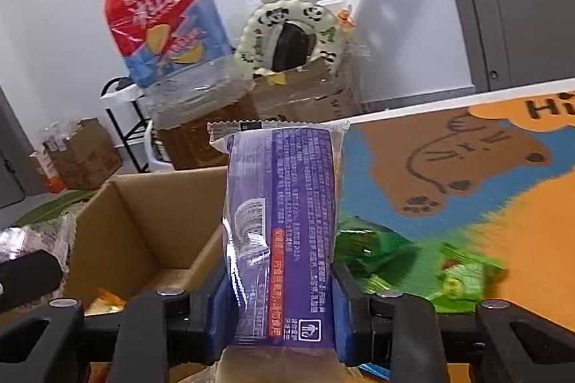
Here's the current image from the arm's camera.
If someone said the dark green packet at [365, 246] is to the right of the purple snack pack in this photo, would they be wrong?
no

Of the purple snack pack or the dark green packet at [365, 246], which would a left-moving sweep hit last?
the purple snack pack

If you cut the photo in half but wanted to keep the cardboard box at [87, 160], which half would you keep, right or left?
left

